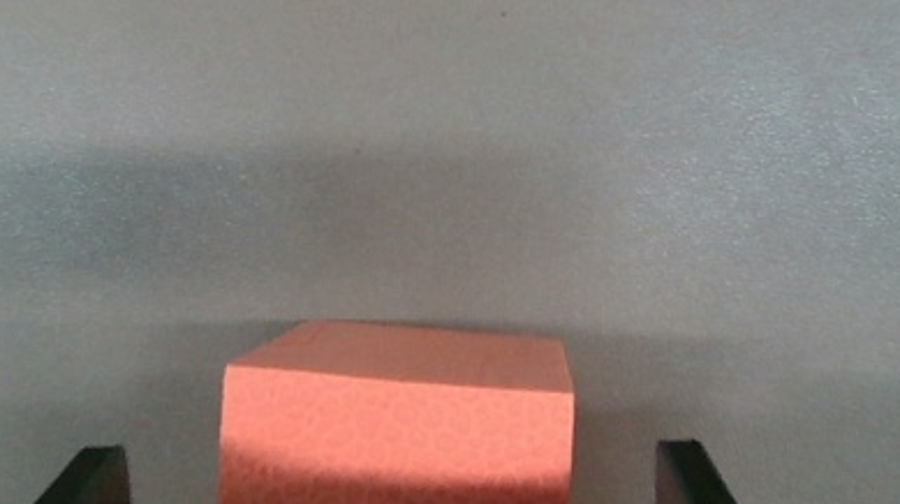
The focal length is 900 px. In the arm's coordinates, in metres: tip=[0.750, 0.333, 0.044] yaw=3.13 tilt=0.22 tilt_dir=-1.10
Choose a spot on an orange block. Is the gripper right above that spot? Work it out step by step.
Orange block: pixel (394, 477)
Spot straight below the gripper: (395, 454)
Gap right in the image: about 0.002 m
Gap up in the image: about 0.001 m
Image right, in the arm's axes = (cos(yaw), sin(yaw)) = (cos(3.13), sin(3.13)) = (-1.000, 0.012)
Image up, in the arm's axes = (-sin(yaw), cos(yaw)) = (-0.012, -1.000)
Move = gap right * image right + gap up * image up = 0.002 * (-1.000, 0.012) + 0.001 * (-0.012, -1.000) = (-0.002, -0.001) m
Goal = tip + move = (0.750, 0.333) + (-0.002, -0.001) = (0.748, 0.332) m
Length of the move = sqrt((-0.002)^2 + (-0.001)^2) = 0.002 m
Lined up (within 0.02 m)? 0.002 < 0.02, so yes
